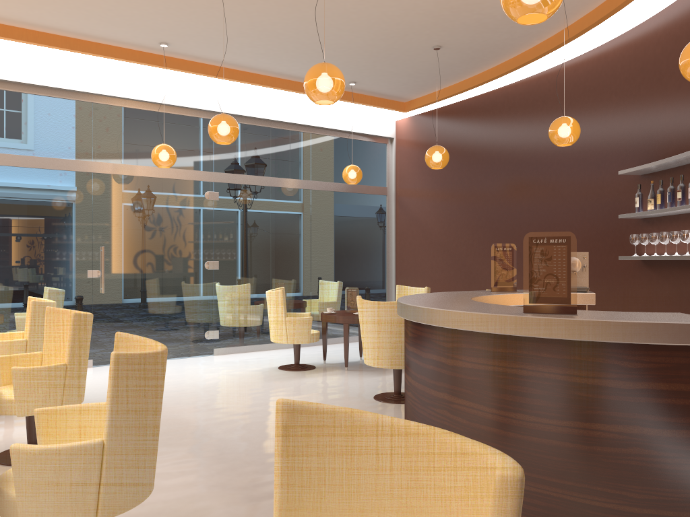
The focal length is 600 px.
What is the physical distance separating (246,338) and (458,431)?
5996mm

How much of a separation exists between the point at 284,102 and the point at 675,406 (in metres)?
7.57

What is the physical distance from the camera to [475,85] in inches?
334

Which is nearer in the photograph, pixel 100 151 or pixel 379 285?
pixel 100 151

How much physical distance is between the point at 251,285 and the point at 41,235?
2898 mm

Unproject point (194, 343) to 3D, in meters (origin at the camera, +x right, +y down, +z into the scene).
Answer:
(-2.12, 1.20, 8.43)

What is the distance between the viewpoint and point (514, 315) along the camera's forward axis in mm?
2935

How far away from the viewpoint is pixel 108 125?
7773mm

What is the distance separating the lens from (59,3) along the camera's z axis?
6093mm

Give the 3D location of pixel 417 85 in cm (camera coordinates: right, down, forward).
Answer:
(109, -260, 900)

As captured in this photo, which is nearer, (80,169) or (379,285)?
(80,169)

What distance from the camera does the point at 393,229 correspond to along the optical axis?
10398mm

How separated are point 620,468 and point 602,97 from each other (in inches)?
202

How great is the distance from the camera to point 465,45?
7.31 meters

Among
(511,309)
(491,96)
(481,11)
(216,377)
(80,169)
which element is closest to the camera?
(511,309)

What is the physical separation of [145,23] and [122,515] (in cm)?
535

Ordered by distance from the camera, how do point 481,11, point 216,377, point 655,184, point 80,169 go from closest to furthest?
point 655,184 < point 481,11 < point 216,377 < point 80,169

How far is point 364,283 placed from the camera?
33.2 ft

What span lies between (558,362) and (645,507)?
724 millimetres

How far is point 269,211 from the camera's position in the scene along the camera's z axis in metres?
9.10

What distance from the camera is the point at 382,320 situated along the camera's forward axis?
5604mm

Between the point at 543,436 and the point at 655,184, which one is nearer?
the point at 543,436

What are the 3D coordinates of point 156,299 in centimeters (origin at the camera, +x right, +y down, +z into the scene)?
(-256, 55, 813)
